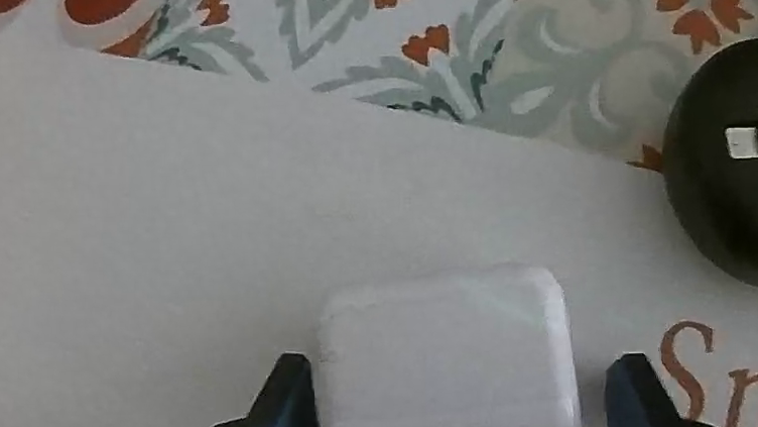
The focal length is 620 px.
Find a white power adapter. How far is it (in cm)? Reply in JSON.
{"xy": [448, 396], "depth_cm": 9.7}
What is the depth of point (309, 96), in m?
0.14
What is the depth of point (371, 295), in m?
0.10
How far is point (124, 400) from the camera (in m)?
0.12
